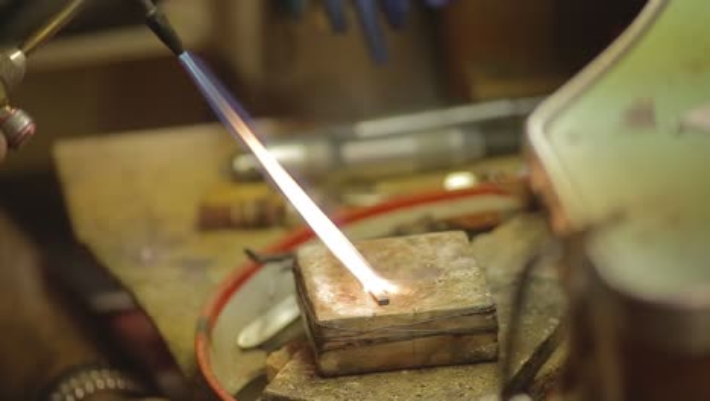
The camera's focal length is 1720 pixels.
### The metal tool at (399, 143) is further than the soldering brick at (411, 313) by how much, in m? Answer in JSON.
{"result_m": 0.266}

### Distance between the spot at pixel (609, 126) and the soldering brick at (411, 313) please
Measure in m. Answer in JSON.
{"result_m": 0.105}

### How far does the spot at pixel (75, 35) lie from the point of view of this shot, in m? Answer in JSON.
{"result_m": 1.203}

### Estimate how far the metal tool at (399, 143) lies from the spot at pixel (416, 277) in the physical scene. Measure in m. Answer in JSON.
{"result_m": 0.249}

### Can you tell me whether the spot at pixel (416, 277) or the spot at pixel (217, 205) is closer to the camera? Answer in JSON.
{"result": "spot at pixel (416, 277)"}

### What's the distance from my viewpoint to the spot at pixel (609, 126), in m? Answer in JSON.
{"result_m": 0.629}

